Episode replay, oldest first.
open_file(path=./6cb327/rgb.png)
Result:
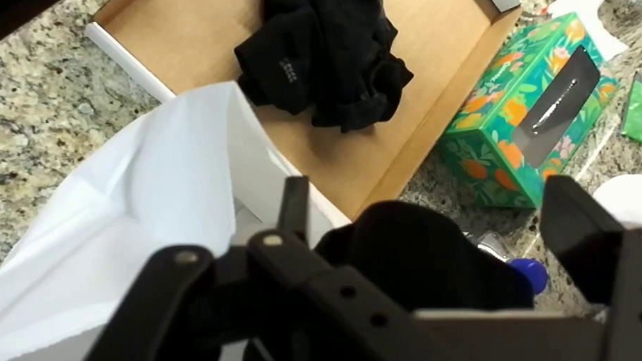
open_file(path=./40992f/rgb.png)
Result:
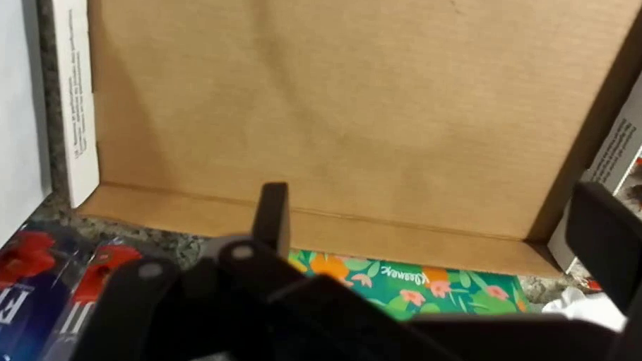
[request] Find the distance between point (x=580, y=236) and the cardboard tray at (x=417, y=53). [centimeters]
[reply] 23.3 centimetres.
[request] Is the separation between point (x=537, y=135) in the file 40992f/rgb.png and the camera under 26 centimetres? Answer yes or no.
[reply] No.
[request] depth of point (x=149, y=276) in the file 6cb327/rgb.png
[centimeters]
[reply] 10.9 centimetres.
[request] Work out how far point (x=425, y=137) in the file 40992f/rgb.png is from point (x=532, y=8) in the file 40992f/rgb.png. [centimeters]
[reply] 11.8 centimetres.
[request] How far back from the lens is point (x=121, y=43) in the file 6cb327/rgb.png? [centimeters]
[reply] 46.5 centimetres.
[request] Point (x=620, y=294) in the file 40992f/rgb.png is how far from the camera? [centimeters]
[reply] 13.3 centimetres.
